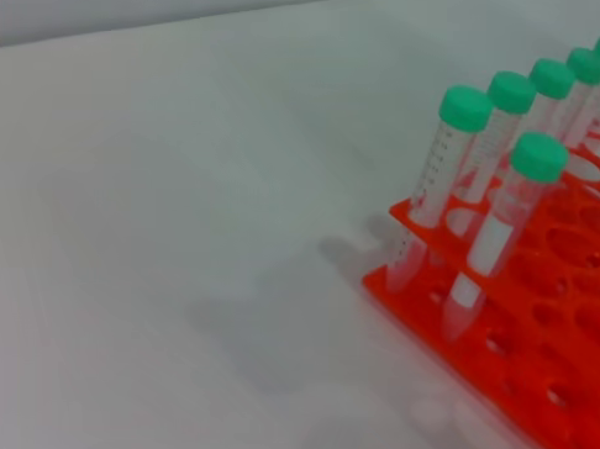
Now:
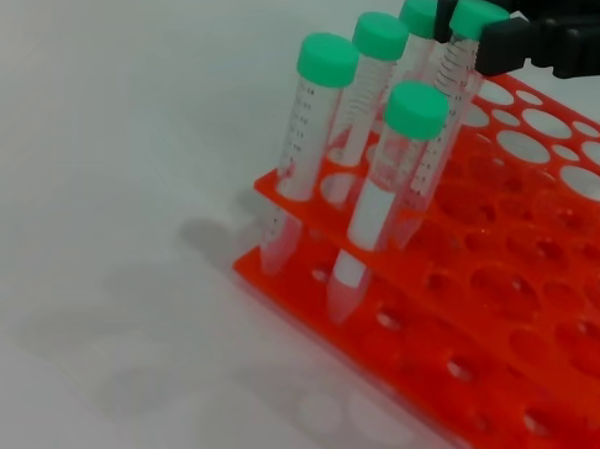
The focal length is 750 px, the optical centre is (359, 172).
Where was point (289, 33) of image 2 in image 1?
[421, 85]
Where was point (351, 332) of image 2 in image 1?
[461, 350]
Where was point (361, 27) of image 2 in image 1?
[495, 83]
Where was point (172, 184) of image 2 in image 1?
[314, 206]
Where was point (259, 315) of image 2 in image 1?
[382, 325]
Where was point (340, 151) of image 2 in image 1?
[464, 189]
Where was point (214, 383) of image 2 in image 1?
[341, 375]
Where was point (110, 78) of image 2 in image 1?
[268, 112]
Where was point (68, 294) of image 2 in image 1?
[228, 286]
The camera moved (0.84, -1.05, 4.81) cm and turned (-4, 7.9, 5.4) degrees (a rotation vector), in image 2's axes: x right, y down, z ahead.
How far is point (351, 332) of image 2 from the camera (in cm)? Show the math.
In image 1: (461, 350)
Lens distortion: small
With the camera's turn undone = (461, 350) rotated by (4, -7.9, -5.4) degrees = (370, 289)
Parallax in y = 289 - 332 = -43 px
Pixels from centre = 289 - 172 = 117 px
Depth = (focal length * move down - pixels from centre * move ahead) / parallax = (750 * (-1.05) - 117 * 4.81) / (-43) = (-787.5 - 562.77) / (-43) = -1350.27 / (-43) = 31.4 cm
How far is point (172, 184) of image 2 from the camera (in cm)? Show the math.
In image 1: (314, 206)
Lens distortion: small
With the camera's turn undone = (314, 206) rotated by (4, -7.9, -5.4) degrees = (210, 163)
Parallax in x = 210 - 172 = 38 px
Pixels from centre = 210 - 359 = -149 px
Depth = (focal length * move right - pixels from centre * move ahead) / parallax = (750 * 0.84 - (-149) * 4.81) / 38 = (630 - (-716.69)) / 38 = 1346.69 / 38 = 35.4 cm
